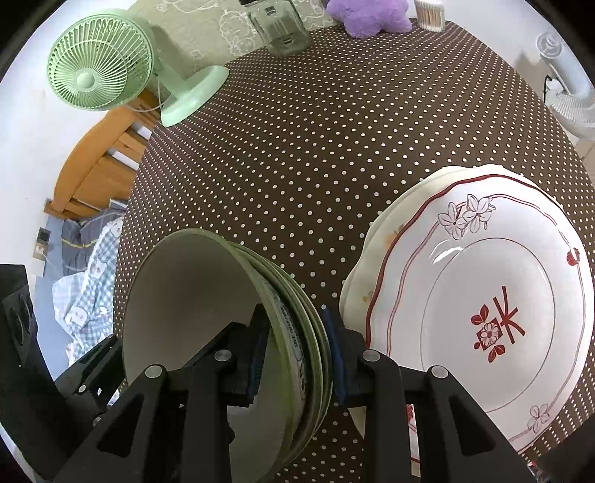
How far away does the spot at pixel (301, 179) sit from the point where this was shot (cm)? 20.1 cm
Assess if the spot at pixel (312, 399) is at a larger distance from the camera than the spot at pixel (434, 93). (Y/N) N
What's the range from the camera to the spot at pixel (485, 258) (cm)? 10.6 cm
